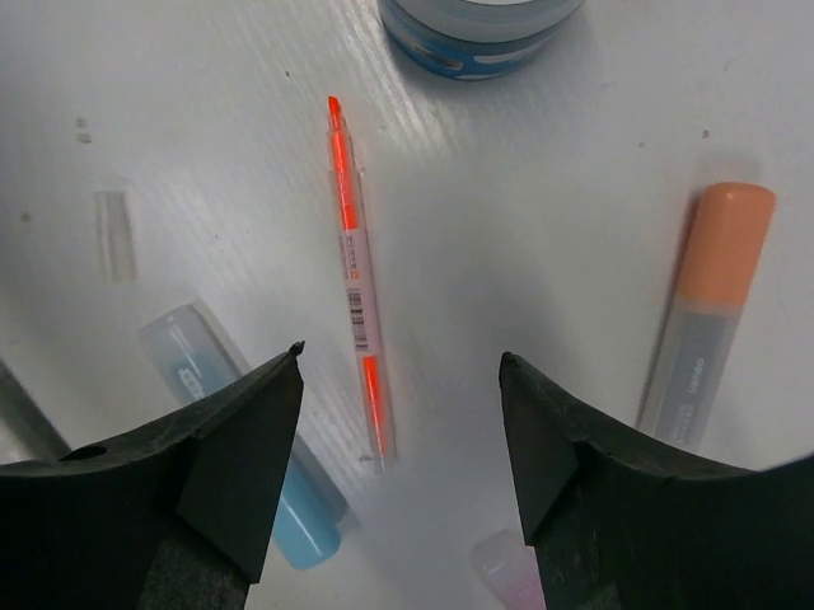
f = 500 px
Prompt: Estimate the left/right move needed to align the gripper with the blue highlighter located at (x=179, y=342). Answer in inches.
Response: 3.3 in to the left

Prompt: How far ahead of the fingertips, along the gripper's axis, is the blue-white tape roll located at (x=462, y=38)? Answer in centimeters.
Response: ~4.6 cm

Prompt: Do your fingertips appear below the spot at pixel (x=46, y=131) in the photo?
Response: Yes

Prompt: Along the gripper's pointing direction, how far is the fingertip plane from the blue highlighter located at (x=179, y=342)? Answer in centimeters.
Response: ~2.8 cm

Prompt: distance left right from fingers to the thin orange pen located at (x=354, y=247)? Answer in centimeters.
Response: 1.8 cm to the left

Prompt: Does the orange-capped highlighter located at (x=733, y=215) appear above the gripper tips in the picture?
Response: Yes

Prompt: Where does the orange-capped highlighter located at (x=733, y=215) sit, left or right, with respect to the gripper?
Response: Right

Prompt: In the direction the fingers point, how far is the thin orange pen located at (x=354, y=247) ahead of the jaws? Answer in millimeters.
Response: ~52 mm

